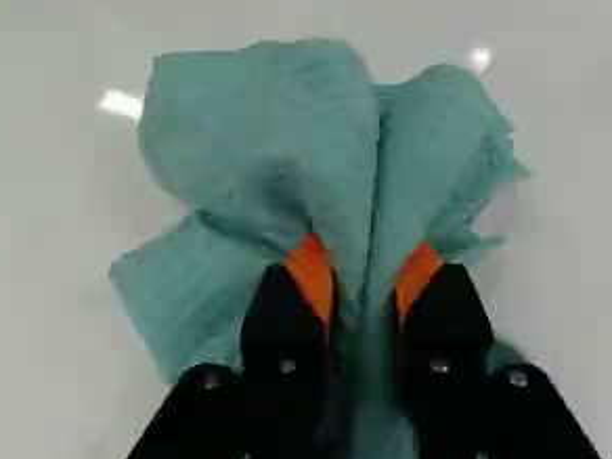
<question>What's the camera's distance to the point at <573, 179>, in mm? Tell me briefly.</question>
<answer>Depth: 200 millimetres.</answer>
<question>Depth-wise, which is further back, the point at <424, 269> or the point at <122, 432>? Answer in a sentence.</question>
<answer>The point at <122, 432> is farther.</answer>
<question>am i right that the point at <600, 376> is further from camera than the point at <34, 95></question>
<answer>no</answer>
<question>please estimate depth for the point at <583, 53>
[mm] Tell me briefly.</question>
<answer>Roughly 222 millimetres from the viewpoint.</answer>
